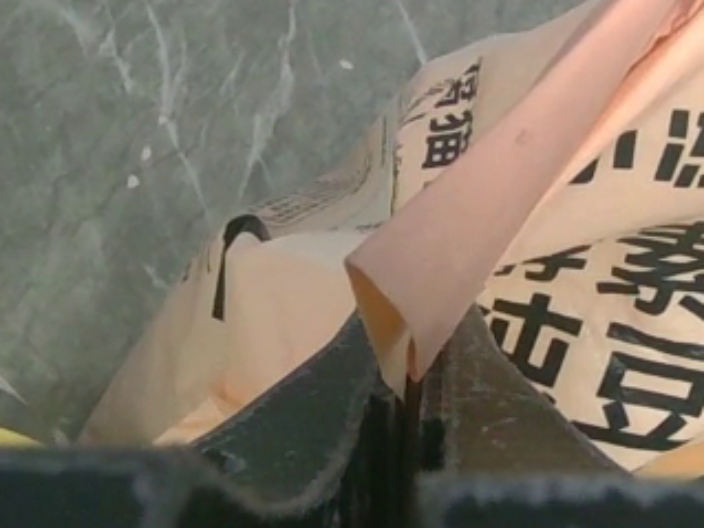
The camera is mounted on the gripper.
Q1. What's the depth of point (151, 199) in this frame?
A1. Approximately 0.323 m.

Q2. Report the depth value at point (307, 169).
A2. Approximately 0.347 m.

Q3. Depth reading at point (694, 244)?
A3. Approximately 0.160 m.

